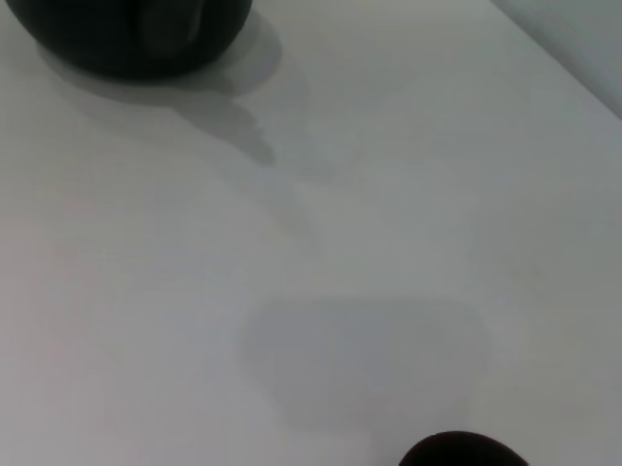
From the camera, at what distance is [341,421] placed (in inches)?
8.15

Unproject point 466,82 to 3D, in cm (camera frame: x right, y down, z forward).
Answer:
(9.1, -9.4, 36.4)

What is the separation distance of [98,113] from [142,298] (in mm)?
114

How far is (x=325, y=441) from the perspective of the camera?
0.661 feet

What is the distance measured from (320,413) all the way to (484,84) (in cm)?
24.4

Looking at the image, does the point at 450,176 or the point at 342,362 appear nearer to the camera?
the point at 342,362

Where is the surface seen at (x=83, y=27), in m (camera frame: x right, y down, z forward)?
(-0.105, -0.093, 0.267)

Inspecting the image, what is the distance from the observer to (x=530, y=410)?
8.75 inches

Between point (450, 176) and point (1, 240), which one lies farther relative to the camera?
point (450, 176)

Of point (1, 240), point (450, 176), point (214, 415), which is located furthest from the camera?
point (450, 176)

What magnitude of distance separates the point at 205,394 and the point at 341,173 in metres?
0.131

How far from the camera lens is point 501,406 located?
221 mm

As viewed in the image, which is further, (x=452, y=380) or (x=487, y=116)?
(x=487, y=116)

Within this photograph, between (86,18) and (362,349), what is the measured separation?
0.187 m

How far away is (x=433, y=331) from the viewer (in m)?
0.238

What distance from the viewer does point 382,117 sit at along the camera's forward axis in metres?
0.326

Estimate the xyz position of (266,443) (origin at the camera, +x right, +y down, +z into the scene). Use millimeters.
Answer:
(-17, 70, 198)

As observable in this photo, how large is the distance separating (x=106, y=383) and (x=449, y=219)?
0.167 meters

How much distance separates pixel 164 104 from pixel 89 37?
1.87 inches

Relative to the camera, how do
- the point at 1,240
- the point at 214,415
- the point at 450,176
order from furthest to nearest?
1. the point at 450,176
2. the point at 1,240
3. the point at 214,415

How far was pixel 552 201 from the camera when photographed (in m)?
0.305

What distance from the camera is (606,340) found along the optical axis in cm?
25.1

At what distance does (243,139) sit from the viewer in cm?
29.6
